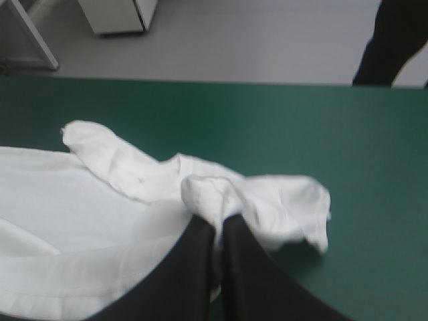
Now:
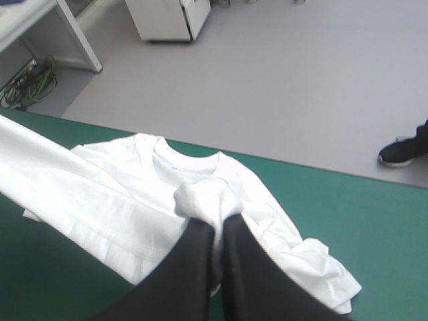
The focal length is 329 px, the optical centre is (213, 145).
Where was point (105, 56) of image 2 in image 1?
[60, 53]
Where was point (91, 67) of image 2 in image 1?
[48, 64]
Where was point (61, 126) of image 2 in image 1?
[59, 82]
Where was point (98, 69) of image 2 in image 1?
[55, 67]
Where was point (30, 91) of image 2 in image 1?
out of view
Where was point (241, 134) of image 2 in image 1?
hidden
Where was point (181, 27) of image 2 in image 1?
[133, 18]
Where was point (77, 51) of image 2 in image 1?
[31, 49]
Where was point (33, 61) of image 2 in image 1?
out of view
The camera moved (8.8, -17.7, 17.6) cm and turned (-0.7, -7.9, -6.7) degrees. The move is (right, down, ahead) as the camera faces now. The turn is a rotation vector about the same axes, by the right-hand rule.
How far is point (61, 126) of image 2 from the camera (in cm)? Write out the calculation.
Match in image 1: (59, 82)
Lens distortion: small
Corrected for the turn = (59, 82) rotated by (0.7, 7.9, 6.7) degrees = (119, 67)
Shift in y = 67 - 126 = -59 px
Pixels from centre = 67 - 145 = -78 px
Depth = (focal length * move down - pixels from centre * move ahead) / shift = (329 * (-17.7) - (-78) * 17.6) / (-59) = (-5823.3 - (-1372.8)) / (-59) = -4450.5 / (-59) = 75.4 cm
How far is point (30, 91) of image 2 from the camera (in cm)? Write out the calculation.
Match in image 1: out of view, so can't triangulate
Depth by eye: about 232.5 cm
